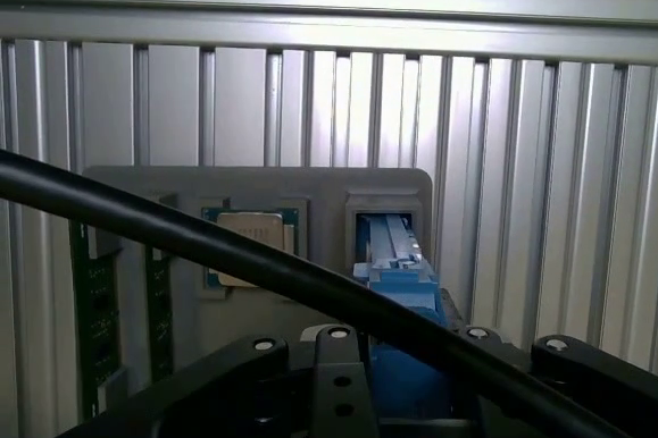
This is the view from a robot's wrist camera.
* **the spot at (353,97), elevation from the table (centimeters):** 0.0
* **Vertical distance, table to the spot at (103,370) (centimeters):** 1.8
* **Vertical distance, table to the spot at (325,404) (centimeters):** 18.9
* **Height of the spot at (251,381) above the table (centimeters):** 17.3
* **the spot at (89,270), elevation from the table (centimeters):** 2.3
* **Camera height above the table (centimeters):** 26.3
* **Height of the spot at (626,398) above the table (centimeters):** 17.9
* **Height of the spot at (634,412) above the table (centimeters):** 18.1
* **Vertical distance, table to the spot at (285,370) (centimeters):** 16.7
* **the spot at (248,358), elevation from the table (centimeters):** 17.1
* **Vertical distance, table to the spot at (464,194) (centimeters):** 0.0
